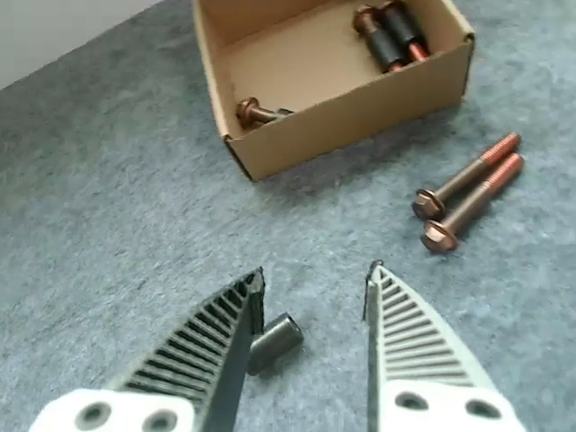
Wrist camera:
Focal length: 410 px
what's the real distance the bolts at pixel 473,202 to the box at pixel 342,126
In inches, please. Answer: Around 3.5 inches.
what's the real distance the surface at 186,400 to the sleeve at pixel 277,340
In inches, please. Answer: Around 5.6 inches.
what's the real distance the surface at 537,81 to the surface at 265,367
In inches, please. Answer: Around 9.4 inches.
